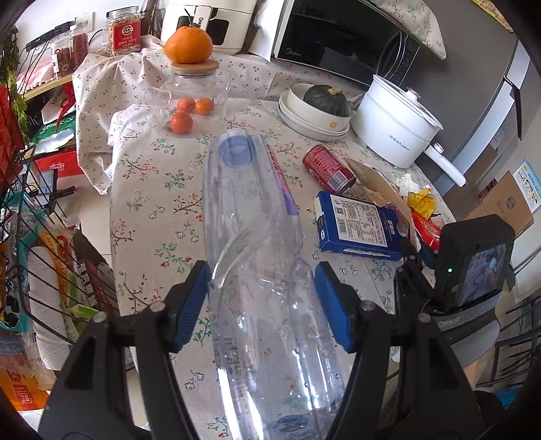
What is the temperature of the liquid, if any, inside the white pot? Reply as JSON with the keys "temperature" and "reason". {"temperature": null, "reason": "The photo can't show how hot or cold something is."}
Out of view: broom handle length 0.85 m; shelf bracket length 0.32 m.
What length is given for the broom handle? The broom handle's length is given as 0.85 m.
Which is closer to where the photo was taken from, pixel (x=269, y=303) or the floral table at pixel (x=152, y=189)? Use a full sentence. Between pixel (x=269, y=303) and the floral table at pixel (x=152, y=189), the one closer to the camera is pixel (x=269, y=303).
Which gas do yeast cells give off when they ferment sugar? Yeast cells give off carbon dioxide when they ferment sugar.
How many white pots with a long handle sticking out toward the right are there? There is one white pot with a long handle.
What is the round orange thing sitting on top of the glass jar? An orange pumpkin or similar round fruit
Hey, which is nearer the camera, pixel (x=329, y=122) or pixel (x=323, y=154)? Use a full sentence. Between pixel (x=329, y=122) and pixel (x=323, y=154), the lens is nearest to pixel (x=323, y=154).
